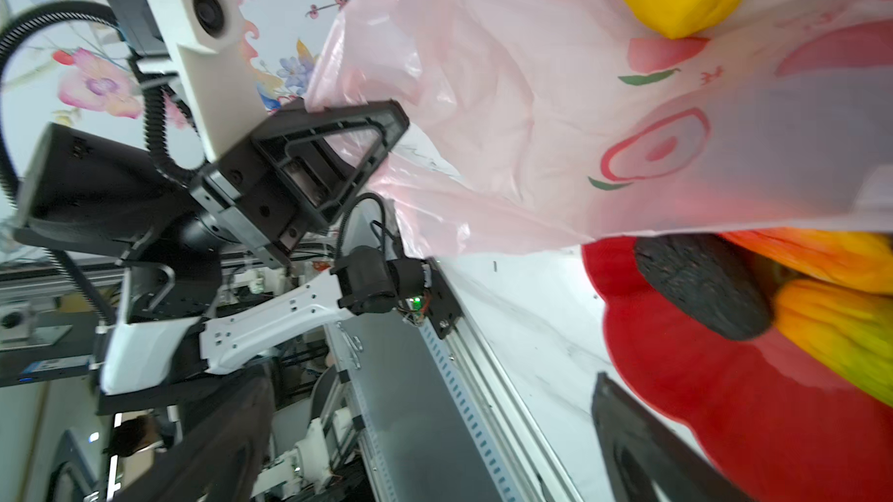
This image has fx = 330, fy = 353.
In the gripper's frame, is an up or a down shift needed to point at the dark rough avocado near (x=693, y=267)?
down
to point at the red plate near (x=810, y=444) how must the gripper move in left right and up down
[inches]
8.9 in right / 4.5 in down
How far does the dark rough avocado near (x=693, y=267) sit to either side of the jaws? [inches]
6.8 in right
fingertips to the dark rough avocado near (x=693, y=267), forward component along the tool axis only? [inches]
4.6 in
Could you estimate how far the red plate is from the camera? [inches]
7.7 in
